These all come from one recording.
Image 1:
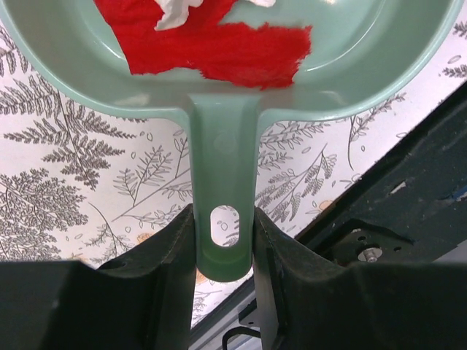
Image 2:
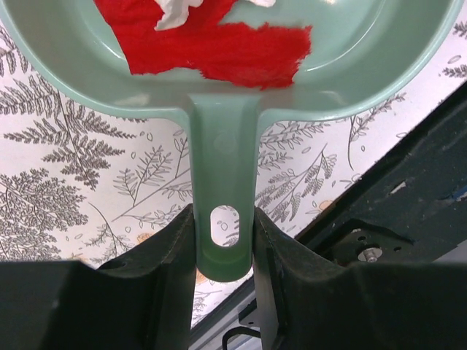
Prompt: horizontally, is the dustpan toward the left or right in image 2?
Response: right

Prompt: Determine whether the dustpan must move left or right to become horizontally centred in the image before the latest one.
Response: left

